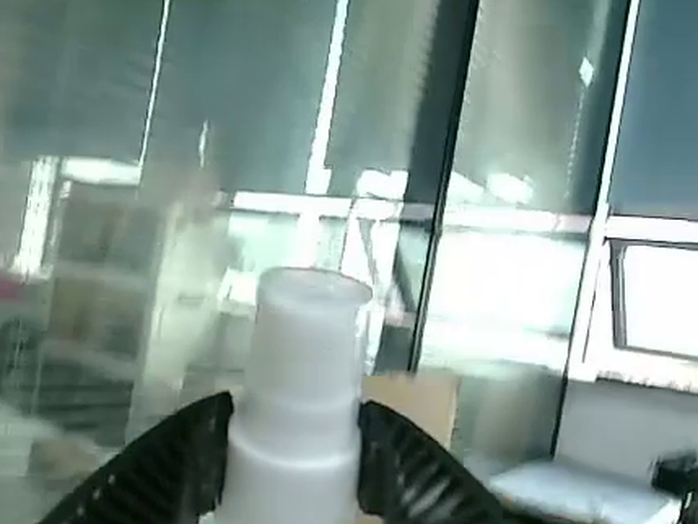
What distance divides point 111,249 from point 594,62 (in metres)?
1.494

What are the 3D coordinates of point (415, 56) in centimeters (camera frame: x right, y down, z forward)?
(10.9, -33.7, 124.0)

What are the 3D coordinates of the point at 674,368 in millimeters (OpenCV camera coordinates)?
(823, 271, 1881)

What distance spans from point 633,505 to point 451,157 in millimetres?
870

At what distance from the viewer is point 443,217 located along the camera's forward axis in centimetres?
134.6

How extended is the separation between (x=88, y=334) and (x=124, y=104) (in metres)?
0.246

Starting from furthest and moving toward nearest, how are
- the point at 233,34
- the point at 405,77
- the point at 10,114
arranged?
the point at 405,77, the point at 233,34, the point at 10,114

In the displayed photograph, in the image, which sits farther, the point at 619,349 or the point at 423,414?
the point at 619,349

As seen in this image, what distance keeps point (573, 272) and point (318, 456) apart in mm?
1901

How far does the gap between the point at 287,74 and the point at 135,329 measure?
40.2 cm

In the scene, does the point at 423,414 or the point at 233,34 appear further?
the point at 423,414

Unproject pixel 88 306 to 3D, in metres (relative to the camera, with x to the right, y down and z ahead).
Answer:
(-0.273, 0.047, 0.761)

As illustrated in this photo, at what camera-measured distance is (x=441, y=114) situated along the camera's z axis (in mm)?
1324

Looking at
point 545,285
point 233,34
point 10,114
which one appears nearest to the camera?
point 10,114

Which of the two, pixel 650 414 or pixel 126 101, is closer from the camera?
pixel 126 101

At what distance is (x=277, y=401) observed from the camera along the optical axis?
0.404 ft

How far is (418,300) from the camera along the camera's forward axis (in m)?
1.314

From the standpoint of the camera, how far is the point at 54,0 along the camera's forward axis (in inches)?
27.98

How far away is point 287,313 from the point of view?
0.395 ft

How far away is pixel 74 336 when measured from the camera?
0.750 metres

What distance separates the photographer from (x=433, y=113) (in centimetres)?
130.2

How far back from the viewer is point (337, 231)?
3.620ft

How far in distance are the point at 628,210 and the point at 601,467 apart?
0.683m
